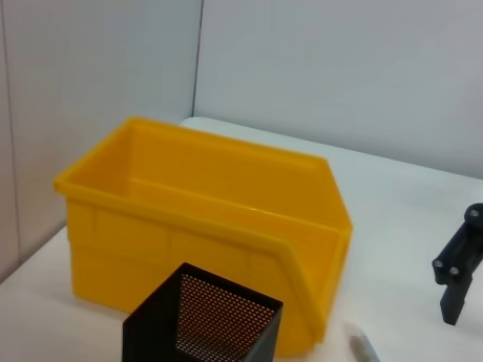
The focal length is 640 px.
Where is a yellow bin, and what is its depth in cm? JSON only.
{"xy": [163, 195], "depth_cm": 59.8}
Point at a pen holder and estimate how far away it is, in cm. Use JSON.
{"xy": [201, 339], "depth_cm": 43.6}
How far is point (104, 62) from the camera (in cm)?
63.0
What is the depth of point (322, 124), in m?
0.84
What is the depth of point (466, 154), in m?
0.80
